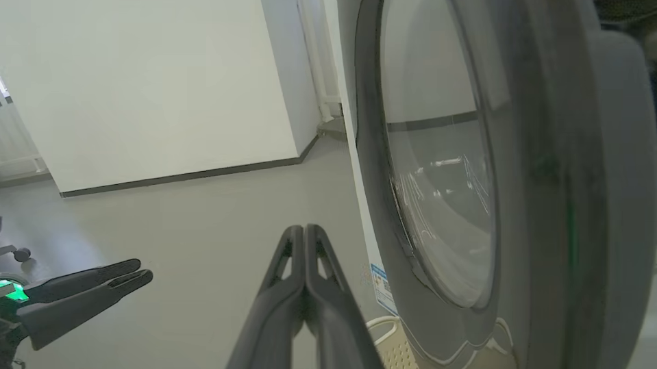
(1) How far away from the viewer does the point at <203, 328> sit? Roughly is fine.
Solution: 0.74 meters
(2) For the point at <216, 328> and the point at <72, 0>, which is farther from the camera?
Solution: the point at <72, 0>
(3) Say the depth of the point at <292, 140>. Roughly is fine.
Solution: 1.62 meters
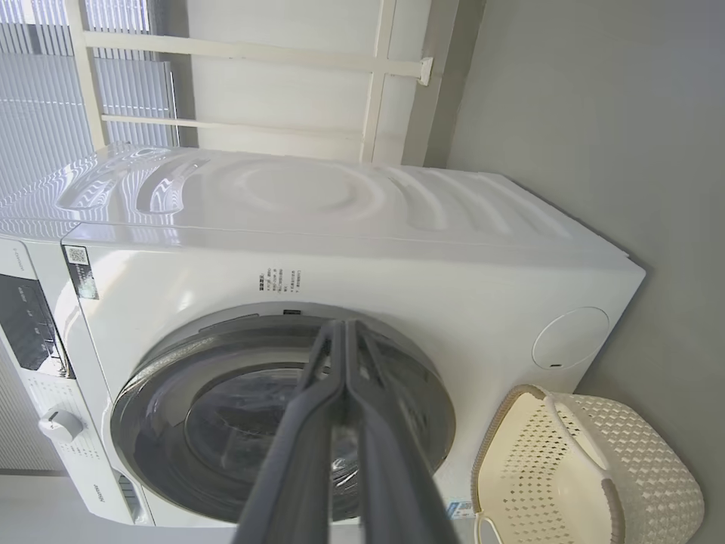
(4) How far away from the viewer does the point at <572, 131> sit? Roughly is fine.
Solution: 0.61 meters
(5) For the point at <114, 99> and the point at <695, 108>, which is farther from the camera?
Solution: the point at <114, 99>
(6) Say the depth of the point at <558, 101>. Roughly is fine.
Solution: 0.65 meters
